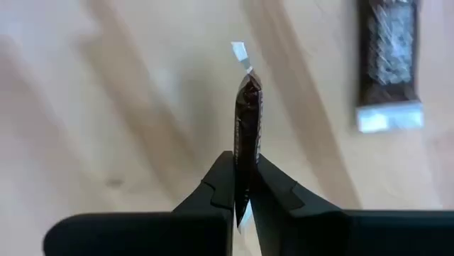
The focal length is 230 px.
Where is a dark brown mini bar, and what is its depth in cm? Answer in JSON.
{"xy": [248, 114], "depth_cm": 8.3}
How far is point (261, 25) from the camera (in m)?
0.117
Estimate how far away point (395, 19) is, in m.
0.110
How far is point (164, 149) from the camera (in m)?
0.129
